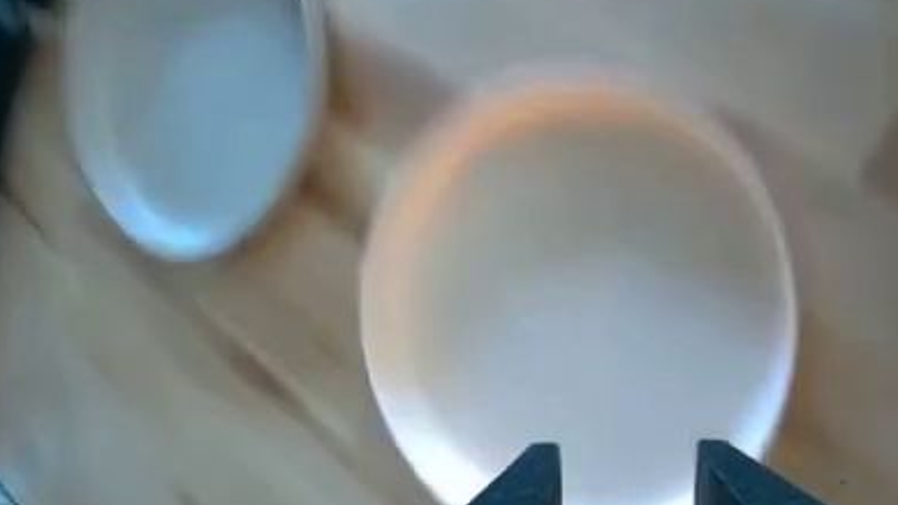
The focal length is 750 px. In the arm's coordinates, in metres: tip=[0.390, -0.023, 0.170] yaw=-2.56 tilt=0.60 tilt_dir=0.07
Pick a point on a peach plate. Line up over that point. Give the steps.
Peach plate: pixel (579, 311)
Going straight down, the gripper lands at: (851, 366)
Offset right in the picture ≈ -0.105 m
Offset up in the picture ≈ 0.017 m
Picture right, in the arm's axes = (cos(yaw), sin(yaw)) = (cos(-2.56), sin(-2.56)) = (-0.836, -0.549)
Picture up, in the arm's axes = (-sin(yaw), cos(yaw)) = (0.549, -0.836)
Move = offset right × picture right + offset up × picture up = -0.105 × (-0.836, -0.549) + 0.017 × (0.549, -0.836) = (0.097, 0.043) m
New position = tip + move = (0.390, -0.023) + (0.097, 0.043) = (0.487, 0.020) m
Distance to move = √(0.097² + 0.043²) = 0.106 m
Lined up before moving (within 0.02 m)? 0.106 ≥ 0.02, so no
